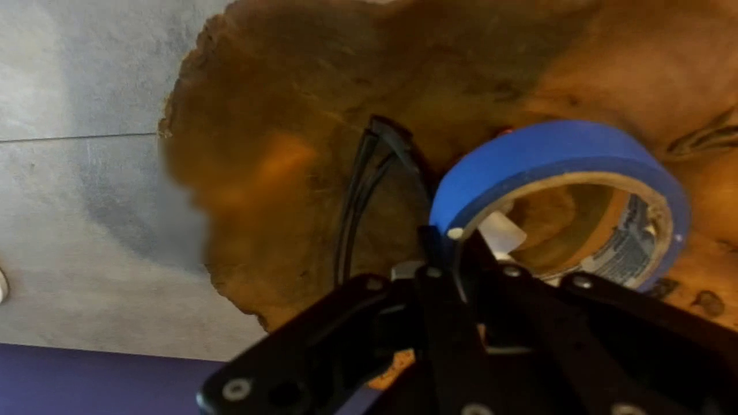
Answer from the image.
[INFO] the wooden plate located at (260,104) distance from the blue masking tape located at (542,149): 5 inches
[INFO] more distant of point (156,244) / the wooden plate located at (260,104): point (156,244)
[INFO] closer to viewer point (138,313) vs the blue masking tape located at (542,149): the blue masking tape located at (542,149)
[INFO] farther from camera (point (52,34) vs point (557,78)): point (52,34)
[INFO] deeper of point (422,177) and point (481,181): point (422,177)
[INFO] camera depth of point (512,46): 6 inches
